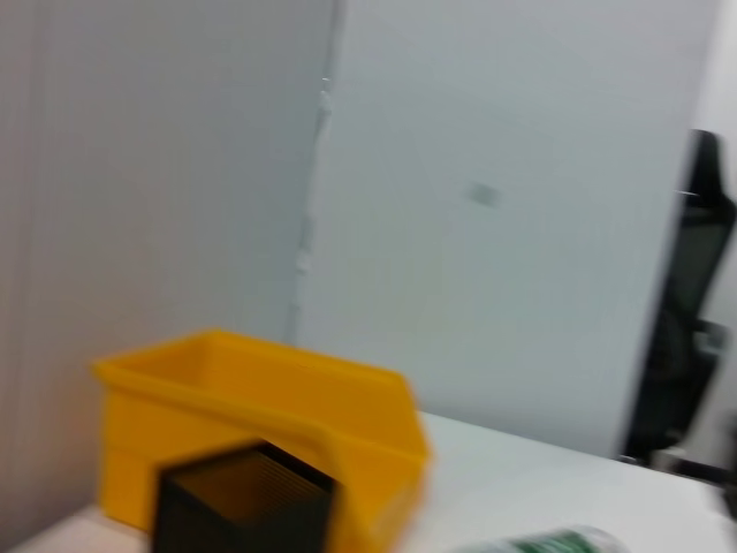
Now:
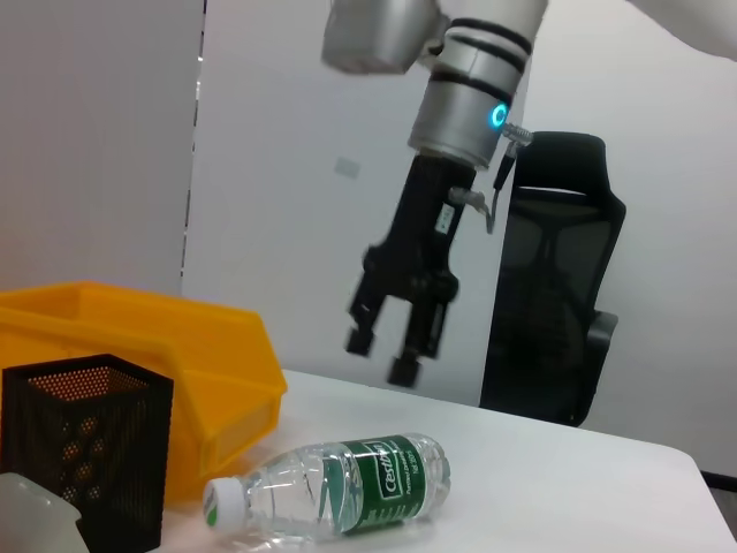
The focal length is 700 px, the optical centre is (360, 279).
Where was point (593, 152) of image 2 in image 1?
[709, 150]
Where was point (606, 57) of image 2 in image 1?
[722, 46]
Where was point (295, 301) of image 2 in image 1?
[415, 334]
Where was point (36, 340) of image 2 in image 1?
[178, 411]
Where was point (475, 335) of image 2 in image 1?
[617, 380]
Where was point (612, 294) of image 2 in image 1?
[719, 303]
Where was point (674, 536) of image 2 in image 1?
out of view
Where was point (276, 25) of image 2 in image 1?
[406, 38]
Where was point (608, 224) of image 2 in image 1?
[721, 227]
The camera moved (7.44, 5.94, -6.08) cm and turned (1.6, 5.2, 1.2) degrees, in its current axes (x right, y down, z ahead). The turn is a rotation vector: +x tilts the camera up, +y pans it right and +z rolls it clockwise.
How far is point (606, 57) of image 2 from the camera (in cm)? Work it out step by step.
Match in image 1: (722, 46)
Lens distortion: small
With the camera's turn undone = (722, 46) rotated by (-1.6, -5.2, -1.2) degrees = (638, 70)
Disparity in x = 638 - 606 = 32 px
Pixels from centre = 638 - 360 = 278 px
Depth = (focal length * move right - pixels from centre * move ahead) / disparity = (700 * 7.44 - 278 * (-6.08)) / 32 = (5208 - (-1690.24)) / 32 = 6898.24 / 32 = 215.6 cm
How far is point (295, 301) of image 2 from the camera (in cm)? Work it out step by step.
Match in image 1: (415, 334)
Lens distortion: small
With the camera's turn undone = (415, 334) rotated by (-1.6, -5.2, -1.2) degrees = (353, 353)
Disparity in x = 353 - 295 = 58 px
Pixels from centre = 353 - 360 = -7 px
Depth = (focal length * move right - pixels from centre * move ahead) / disparity = (700 * 7.44 - (-7) * (-6.08)) / 58 = (5208 - 42.56) / 58 = 5165.44 / 58 = 89.1 cm
